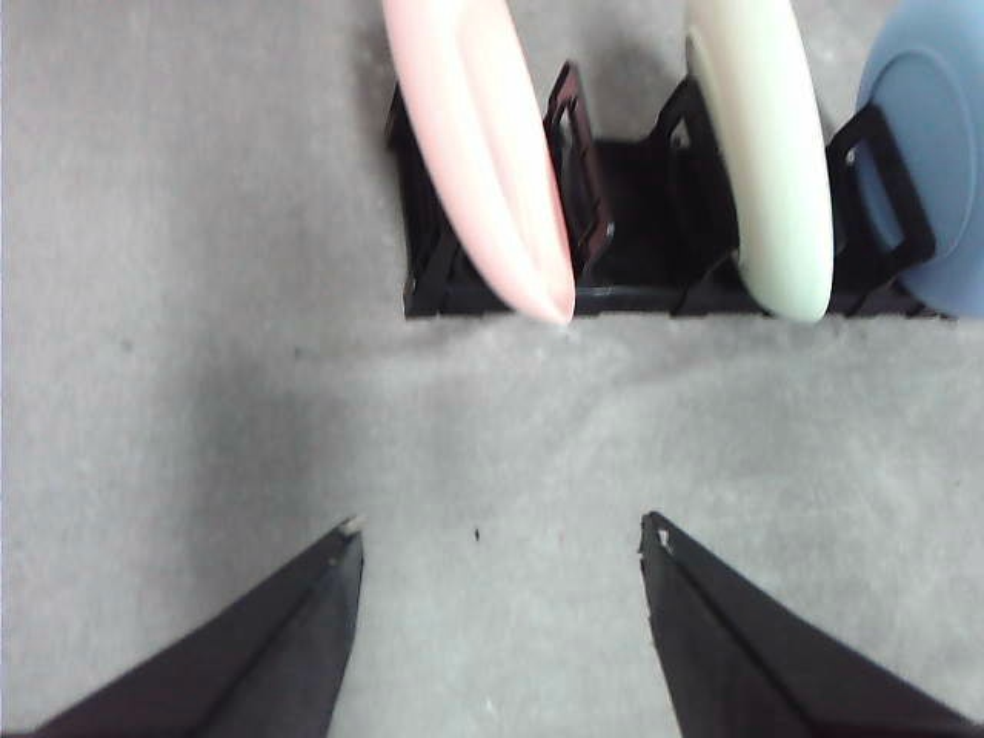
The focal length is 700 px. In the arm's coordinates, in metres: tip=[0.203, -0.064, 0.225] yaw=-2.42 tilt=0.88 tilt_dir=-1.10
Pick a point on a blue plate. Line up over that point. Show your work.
Blue plate: pixel (924, 76)
Where the gripper would land: (366, 658)
Error right in the picture ≈ 0.260 m
Error up in the picture ≈ 0.287 m
Picture right, in the arm's axes = (cos(yaw), sin(yaw)) = (cos(-2.42), sin(-2.42)) = (-0.751, -0.661)
Picture up, in the arm's axes = (-sin(yaw), cos(yaw)) = (0.661, -0.751)
Move = error right * picture right + error up * picture up = 0.260 * (-0.751, -0.661) + 0.287 * (0.661, -0.751) = (-0.006, -0.387) m
Target = tip + move = (0.203, -0.064) + (-0.006, -0.387) = (0.197, -0.451) m
Length of the move = sqrt((-0.006)^2 + (-0.387)^2) = 0.387 m
Already lined up (within 0.02 m)? 0.387 >= 0.02, so no
